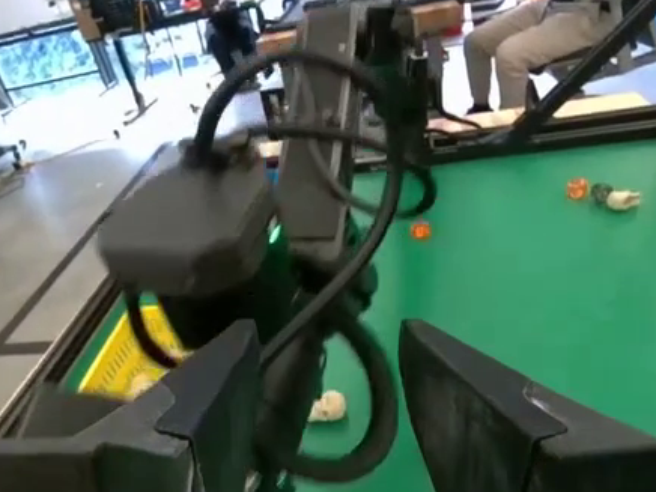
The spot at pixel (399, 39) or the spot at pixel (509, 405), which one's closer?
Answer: spot at pixel (509, 405)
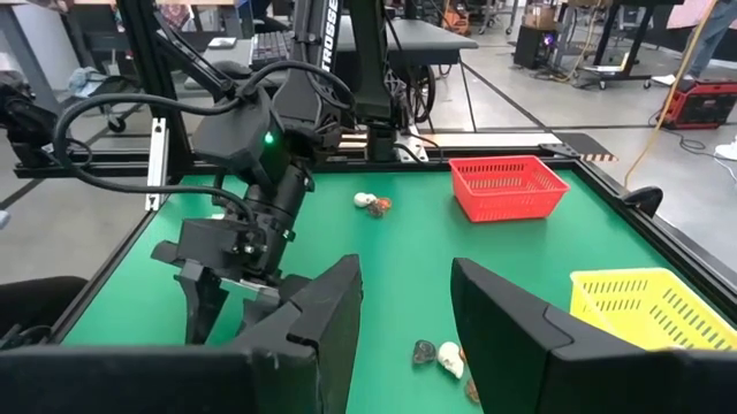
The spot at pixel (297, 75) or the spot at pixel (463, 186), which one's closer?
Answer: spot at pixel (297, 75)
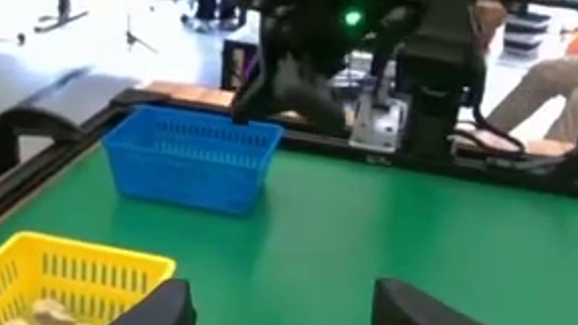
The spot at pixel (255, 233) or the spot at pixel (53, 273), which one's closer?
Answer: spot at pixel (53, 273)
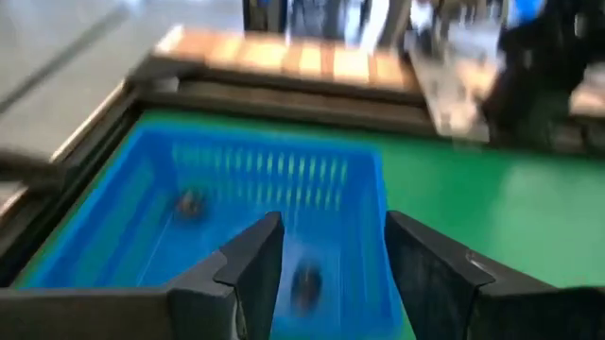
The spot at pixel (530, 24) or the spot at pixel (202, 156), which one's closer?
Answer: spot at pixel (202, 156)
